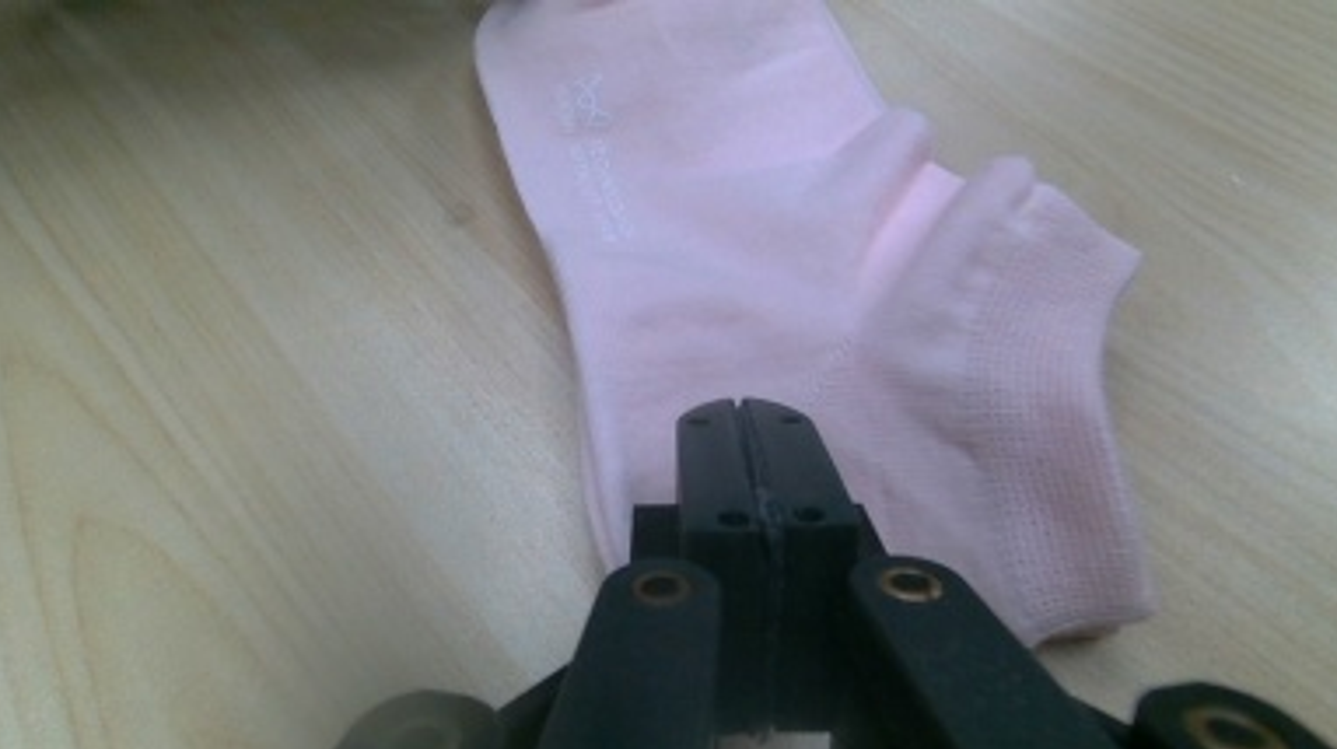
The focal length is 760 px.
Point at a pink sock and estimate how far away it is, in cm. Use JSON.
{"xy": [789, 271], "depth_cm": 12.8}
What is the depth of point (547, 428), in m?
0.124
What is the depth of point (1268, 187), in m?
0.156
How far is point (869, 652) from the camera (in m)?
0.067
